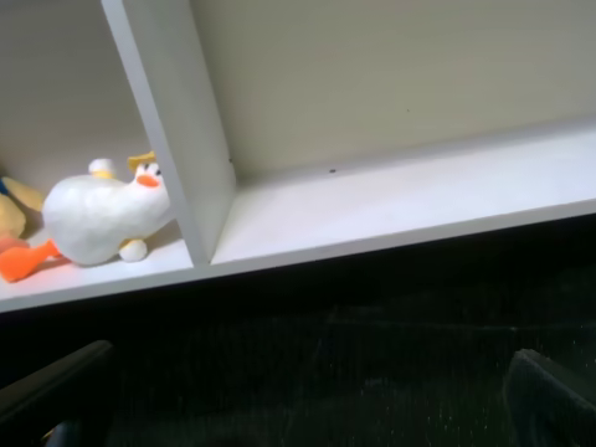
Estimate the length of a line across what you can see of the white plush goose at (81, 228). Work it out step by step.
Actual size ~ 7.4 cm
Edges: (73, 177), (88, 265)
Size in pixels = sqrt((88 - 73)**2 + (265 - 177)**2) = 89 px
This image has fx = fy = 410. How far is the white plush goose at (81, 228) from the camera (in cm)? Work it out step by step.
Distance from the camera = focal length * actual size / size in pixels = 410 * 7.4 / 89 = 34.1 cm
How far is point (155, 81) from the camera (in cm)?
27.0
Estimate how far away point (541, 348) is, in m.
0.301
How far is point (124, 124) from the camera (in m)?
0.414
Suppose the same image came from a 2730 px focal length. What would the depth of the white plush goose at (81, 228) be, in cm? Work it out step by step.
Distance from the camera = focal length * actual size / size in pixels = 2730 * 7.4 / 89 = 227.0 cm
